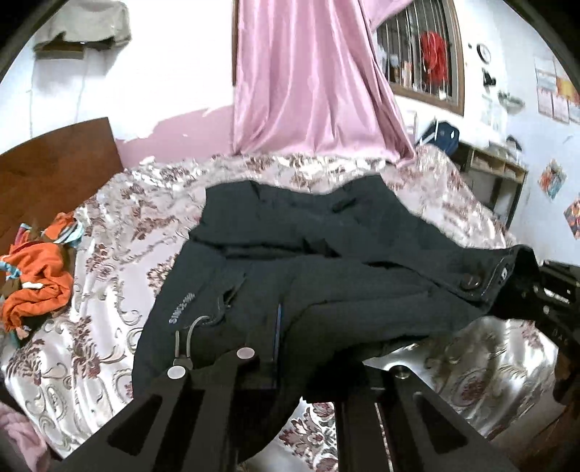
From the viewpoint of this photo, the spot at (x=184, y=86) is 39.0 inches away.
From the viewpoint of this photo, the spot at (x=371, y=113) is 42.6 inches away.
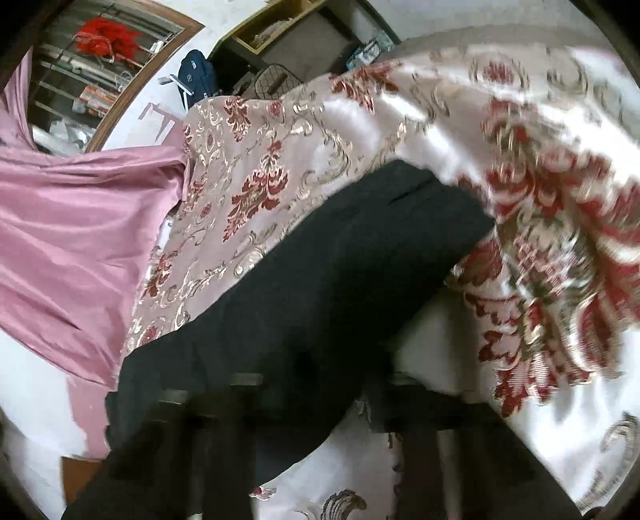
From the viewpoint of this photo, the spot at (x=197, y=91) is 25.8 inches away.
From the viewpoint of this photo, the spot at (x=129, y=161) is 22.5 inches away.
